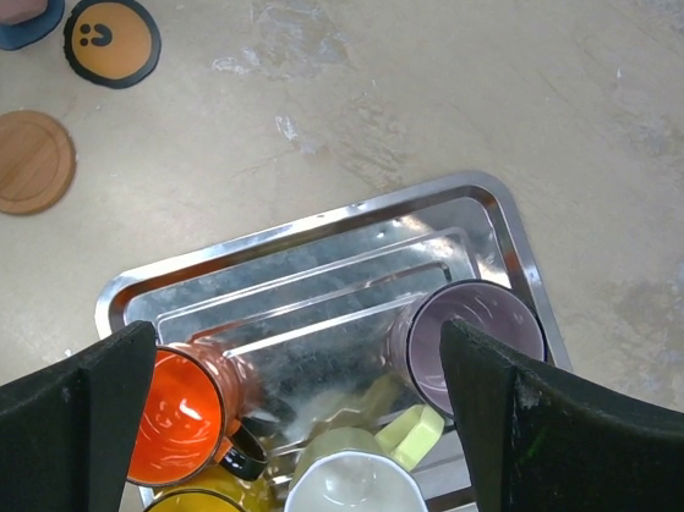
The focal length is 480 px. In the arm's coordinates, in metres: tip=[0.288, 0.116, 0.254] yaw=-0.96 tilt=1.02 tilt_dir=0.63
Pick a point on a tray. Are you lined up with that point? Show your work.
Tray: pixel (301, 296)
Spot straight below the gripper: (309, 334)
Error right in the image ≈ -0.006 m
Error up in the image ≈ 0.031 m
Image right, in the arm's axes = (cos(yaw), sin(yaw)) = (cos(-0.96), sin(-0.96)) = (0.574, -0.819)
Image up, in the arm's axes = (-sin(yaw), cos(yaw)) = (0.819, 0.574)
Move = error right × image right + error up × image up = -0.006 × (0.574, -0.819) + 0.031 × (0.819, 0.574) = (0.022, 0.023) m
Target = tip + move = (0.288, 0.116) + (0.022, 0.023) = (0.310, 0.139) m
Distance to move = √(0.022² + 0.023²) = 0.032 m
Lined up (within 0.02 m)? 0.032 ≥ 0.02, so no
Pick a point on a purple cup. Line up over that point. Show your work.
Purple cup: pixel (481, 302)
Spot straight below the gripper: (309, 334)
Error right in the image ≈ 0.120 m
Error up in the image ≈ 0.021 m
Image right, in the arm's axes = (cos(yaw), sin(yaw)) = (cos(-0.96), sin(-0.96)) = (0.574, -0.819)
Image up, in the arm's axes = (-sin(yaw), cos(yaw)) = (0.819, 0.574)
Move = error right × image right + error up × image up = 0.120 × (0.574, -0.819) + 0.021 × (0.819, 0.574) = (0.086, -0.086) m
Target = tip + move = (0.288, 0.116) + (0.086, -0.086) = (0.374, 0.030) m
Distance to move = √(0.086² + (-0.086)²) = 0.122 m
Lined up already (within 0.02 m)? 0.122 ≥ 0.02, so no
